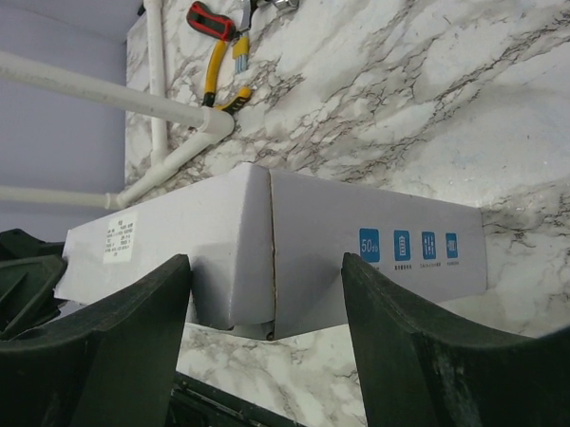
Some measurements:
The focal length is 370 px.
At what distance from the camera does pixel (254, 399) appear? 17.9 in
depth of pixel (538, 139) 9.8 in
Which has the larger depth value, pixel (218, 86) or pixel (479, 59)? pixel (218, 86)
